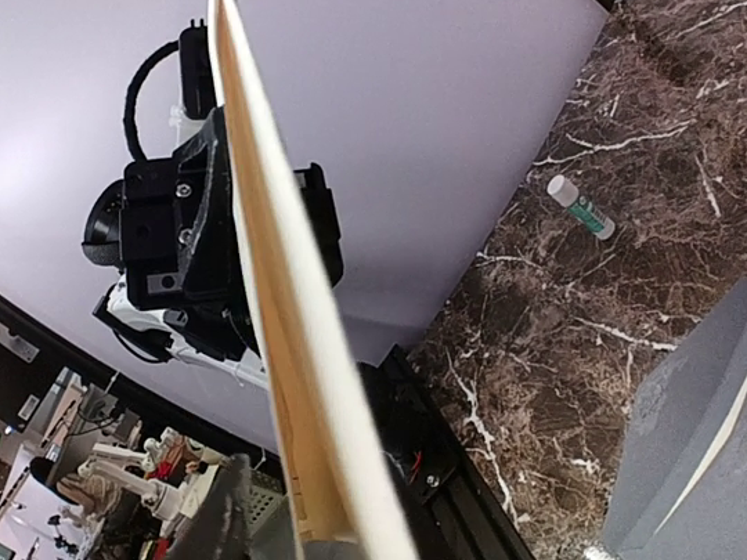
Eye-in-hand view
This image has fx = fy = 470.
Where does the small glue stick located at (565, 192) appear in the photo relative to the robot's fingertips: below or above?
The small glue stick located at (565, 192) appears above the robot's fingertips in the photo.
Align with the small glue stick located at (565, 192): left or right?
It's right for the small glue stick located at (565, 192).
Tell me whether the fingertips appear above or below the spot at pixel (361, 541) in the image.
The fingertips appear above the spot at pixel (361, 541) in the image.
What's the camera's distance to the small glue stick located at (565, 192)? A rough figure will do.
About 413 mm.
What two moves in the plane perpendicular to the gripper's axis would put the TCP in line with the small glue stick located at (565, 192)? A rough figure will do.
The in-plane displacement from the gripper axis to the small glue stick located at (565, 192) amounts to 248 mm to the right and 57 mm down.
